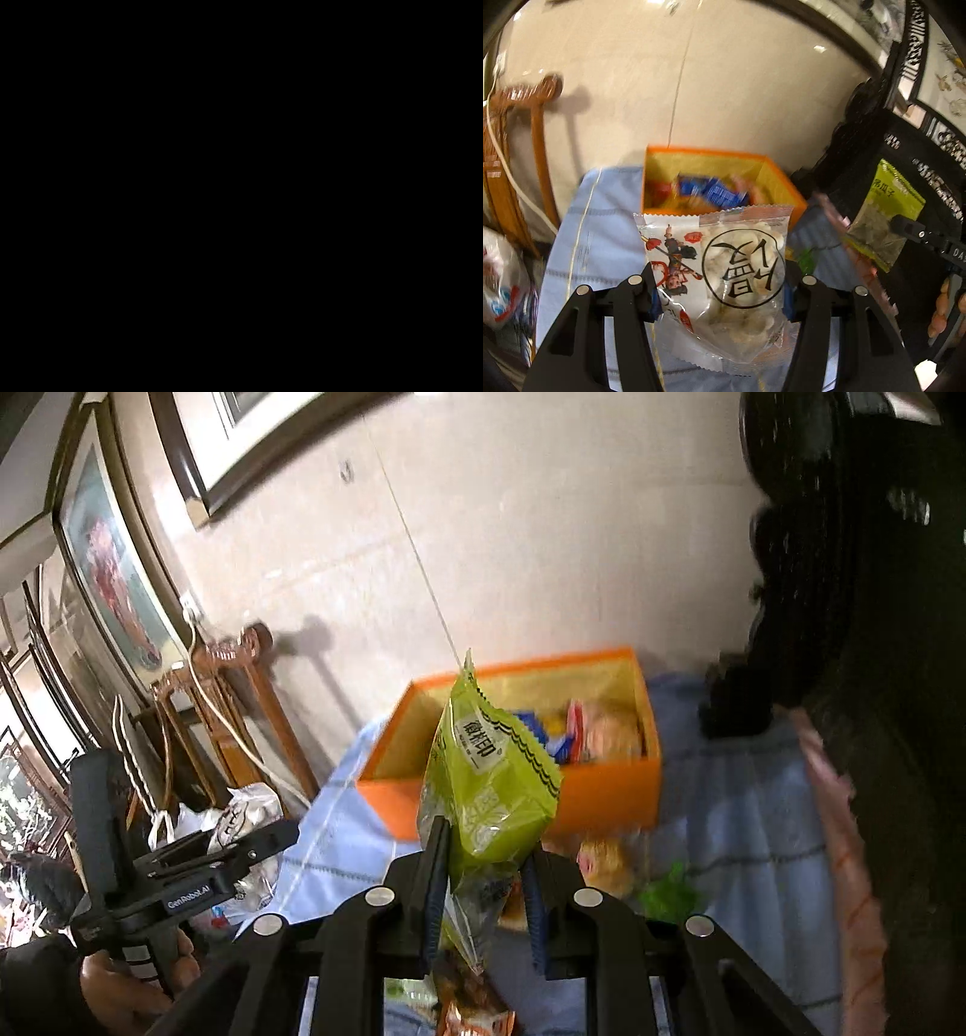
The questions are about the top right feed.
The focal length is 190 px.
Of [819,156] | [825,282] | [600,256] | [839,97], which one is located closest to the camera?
[600,256]

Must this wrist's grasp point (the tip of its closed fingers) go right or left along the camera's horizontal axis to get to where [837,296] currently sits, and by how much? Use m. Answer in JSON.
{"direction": "right", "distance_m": 0.054}

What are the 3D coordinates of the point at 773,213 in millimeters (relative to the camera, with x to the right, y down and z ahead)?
(27, 8, 96)

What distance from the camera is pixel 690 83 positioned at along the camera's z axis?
0.37m

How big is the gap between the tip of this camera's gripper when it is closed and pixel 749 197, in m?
0.32

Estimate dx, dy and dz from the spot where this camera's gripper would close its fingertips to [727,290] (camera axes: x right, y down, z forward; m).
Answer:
(0.003, 0.008, -0.051)

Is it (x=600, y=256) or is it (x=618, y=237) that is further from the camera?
(x=618, y=237)

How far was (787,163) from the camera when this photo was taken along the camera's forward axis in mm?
589

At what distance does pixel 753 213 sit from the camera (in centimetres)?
9.4

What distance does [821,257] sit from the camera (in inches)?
16.48

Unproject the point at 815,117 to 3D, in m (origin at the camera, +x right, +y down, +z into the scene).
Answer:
(0.289, -0.252, 0.483)

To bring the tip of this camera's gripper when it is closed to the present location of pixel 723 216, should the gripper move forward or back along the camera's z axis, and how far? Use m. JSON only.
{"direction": "back", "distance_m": 0.038}

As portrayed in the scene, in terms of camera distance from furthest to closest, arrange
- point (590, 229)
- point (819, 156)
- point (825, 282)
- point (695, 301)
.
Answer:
1. point (819, 156)
2. point (825, 282)
3. point (590, 229)
4. point (695, 301)

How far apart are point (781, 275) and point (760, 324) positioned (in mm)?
28

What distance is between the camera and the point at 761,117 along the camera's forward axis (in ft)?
1.52

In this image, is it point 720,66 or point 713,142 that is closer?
point 720,66

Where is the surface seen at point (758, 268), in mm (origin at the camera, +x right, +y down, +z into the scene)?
(18, 34, 84)

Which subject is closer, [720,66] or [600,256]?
[600,256]

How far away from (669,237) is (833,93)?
610 millimetres

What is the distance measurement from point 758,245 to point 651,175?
416 millimetres

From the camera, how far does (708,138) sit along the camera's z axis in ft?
1.58

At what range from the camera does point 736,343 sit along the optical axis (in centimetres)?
7.4

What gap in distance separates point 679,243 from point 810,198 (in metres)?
0.61

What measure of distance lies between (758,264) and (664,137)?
0.45 m

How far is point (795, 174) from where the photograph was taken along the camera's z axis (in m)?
0.54

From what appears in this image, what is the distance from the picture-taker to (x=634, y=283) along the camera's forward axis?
74 mm

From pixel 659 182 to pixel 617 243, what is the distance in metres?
0.20
